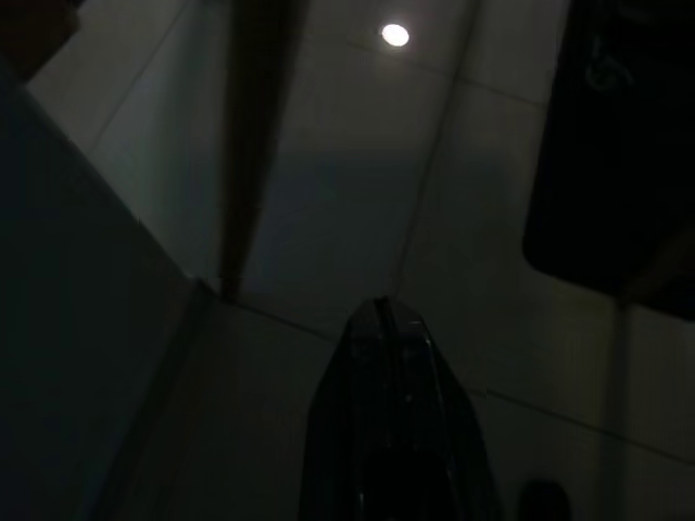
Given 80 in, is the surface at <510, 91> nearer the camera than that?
yes

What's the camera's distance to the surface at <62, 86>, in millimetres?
833 mm

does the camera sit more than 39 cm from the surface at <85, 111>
yes

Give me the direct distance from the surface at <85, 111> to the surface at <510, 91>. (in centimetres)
85.3 cm

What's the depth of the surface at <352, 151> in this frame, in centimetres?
83.5 cm

